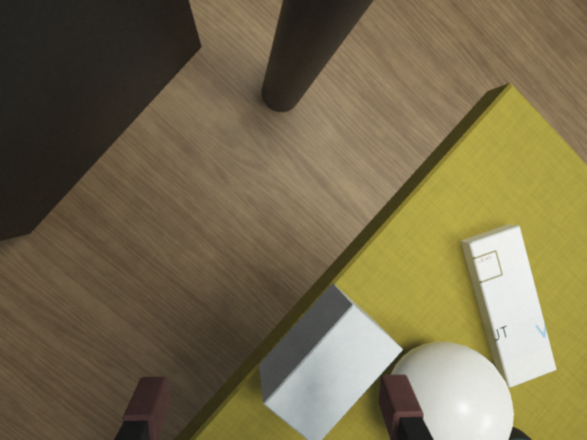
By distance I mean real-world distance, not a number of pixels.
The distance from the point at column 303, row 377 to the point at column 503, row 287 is 0.137 m.
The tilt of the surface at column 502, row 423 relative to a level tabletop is 27 degrees.
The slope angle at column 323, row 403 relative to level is 0 degrees.
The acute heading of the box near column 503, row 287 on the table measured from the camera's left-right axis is 72 degrees.
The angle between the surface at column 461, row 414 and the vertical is 67 degrees.
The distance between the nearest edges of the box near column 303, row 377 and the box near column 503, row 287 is 0.067 m.
